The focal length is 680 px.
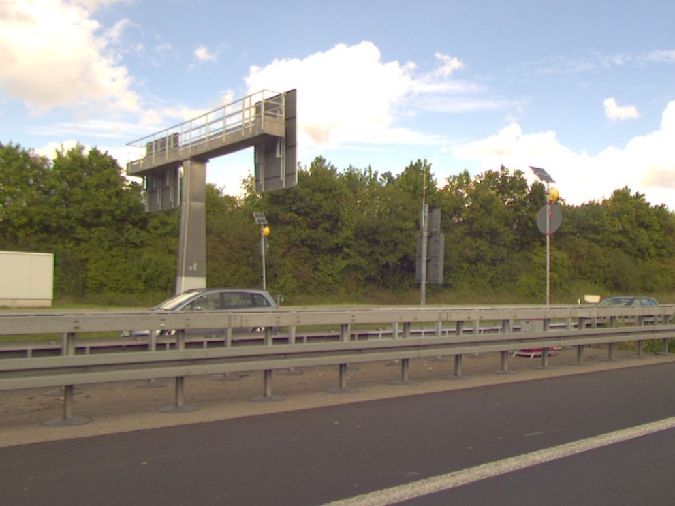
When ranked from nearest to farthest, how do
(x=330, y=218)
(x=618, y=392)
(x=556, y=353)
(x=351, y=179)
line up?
1. (x=618, y=392)
2. (x=556, y=353)
3. (x=330, y=218)
4. (x=351, y=179)

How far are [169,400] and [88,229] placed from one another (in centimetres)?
4169

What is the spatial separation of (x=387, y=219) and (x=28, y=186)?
2589 cm

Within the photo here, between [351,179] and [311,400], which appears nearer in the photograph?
[311,400]

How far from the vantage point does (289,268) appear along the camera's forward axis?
52.0 metres

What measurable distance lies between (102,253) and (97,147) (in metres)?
7.89

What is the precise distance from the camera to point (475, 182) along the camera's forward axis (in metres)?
66.2

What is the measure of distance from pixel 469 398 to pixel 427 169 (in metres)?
54.4

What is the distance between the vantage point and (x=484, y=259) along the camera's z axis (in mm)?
59589

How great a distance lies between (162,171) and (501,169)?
40.8 meters

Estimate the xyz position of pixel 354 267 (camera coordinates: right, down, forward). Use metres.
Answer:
(1.43, 1.18, 54.55)

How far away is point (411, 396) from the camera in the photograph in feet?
30.9

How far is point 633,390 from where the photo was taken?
10.1 m

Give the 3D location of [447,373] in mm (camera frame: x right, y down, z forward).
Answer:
(2012, 2114, 12129)

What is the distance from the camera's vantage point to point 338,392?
32.4 feet

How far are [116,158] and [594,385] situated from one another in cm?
4526

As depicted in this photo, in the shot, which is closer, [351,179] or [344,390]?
[344,390]

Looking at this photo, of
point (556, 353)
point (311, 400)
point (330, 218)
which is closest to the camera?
point (311, 400)

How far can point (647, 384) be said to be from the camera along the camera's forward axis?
1073cm

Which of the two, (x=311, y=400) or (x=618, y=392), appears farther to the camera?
(x=618, y=392)

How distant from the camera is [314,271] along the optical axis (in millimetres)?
52612

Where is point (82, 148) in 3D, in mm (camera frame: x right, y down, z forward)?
(-18470, -7299, 50734)

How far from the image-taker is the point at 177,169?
33.6 m
